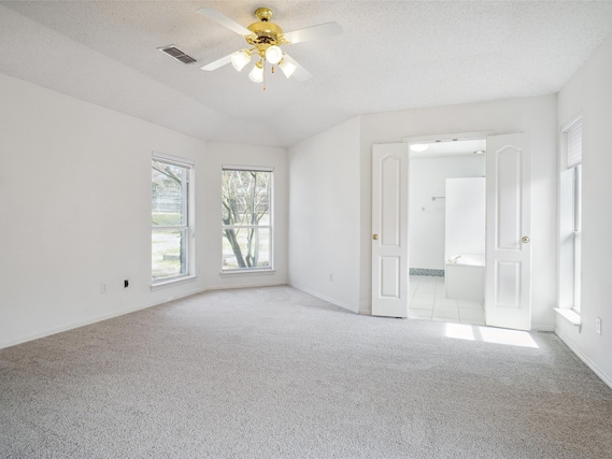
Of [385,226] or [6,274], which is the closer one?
[6,274]

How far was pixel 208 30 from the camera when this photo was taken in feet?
9.31

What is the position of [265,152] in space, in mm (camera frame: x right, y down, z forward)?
(-686, -1292, 6121)

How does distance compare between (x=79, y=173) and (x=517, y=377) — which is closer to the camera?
(x=517, y=377)

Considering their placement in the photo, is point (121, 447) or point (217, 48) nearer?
point (121, 447)

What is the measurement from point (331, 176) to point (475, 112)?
1.90 m

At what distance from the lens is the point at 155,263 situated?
4940 millimetres

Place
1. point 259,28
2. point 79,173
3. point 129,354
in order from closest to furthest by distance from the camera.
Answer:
1. point 259,28
2. point 129,354
3. point 79,173

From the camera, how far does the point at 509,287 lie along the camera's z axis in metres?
3.95

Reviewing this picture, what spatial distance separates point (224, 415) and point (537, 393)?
2.02 metres

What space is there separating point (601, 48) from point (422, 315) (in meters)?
3.04

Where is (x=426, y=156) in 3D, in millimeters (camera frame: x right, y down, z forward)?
(2347, -1430, 7284)

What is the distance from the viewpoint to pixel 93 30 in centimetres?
285

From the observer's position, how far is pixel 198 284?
5618 mm

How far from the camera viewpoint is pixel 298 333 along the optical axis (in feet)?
12.0

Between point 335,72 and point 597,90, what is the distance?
2140mm

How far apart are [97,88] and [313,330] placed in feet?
10.9

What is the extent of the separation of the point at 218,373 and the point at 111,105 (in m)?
3.18

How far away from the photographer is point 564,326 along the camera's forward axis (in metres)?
3.56

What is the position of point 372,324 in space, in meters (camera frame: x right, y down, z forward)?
(0.73, 1.04, 4.07)

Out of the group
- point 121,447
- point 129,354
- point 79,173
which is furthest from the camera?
point 79,173

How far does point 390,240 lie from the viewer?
441 centimetres

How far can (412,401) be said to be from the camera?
2.33m
